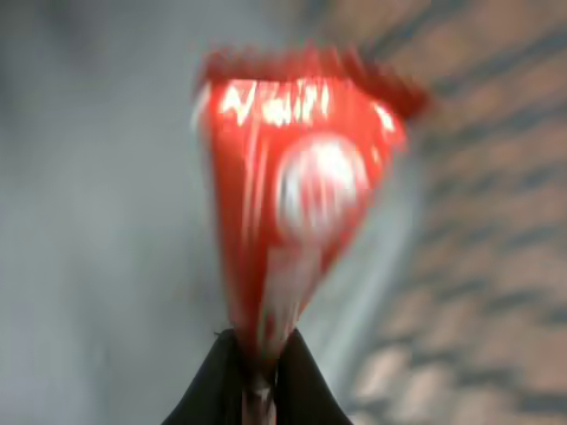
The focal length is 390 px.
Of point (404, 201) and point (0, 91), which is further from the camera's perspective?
point (404, 201)

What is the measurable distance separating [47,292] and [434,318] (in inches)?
7.09

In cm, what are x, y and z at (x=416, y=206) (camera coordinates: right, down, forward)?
(7.8, -0.4, 23.1)

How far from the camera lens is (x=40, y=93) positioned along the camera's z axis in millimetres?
145

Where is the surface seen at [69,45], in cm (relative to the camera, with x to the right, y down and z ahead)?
(-8.7, -6.8, 15.0)

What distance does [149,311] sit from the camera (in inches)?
6.38

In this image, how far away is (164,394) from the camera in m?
0.165

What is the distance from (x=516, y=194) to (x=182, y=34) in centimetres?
17.9

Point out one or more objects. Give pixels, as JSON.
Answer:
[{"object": "red packet", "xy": [289, 201]}]

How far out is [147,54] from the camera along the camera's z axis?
0.165 m

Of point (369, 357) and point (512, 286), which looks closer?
point (512, 286)

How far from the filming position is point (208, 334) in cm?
17.6

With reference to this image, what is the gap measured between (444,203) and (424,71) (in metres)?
0.073

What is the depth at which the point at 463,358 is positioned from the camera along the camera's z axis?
0.602 ft

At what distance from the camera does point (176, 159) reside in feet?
0.557

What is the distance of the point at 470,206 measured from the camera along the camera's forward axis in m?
0.210

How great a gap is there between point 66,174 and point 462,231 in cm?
19.5

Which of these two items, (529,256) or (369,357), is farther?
(369,357)
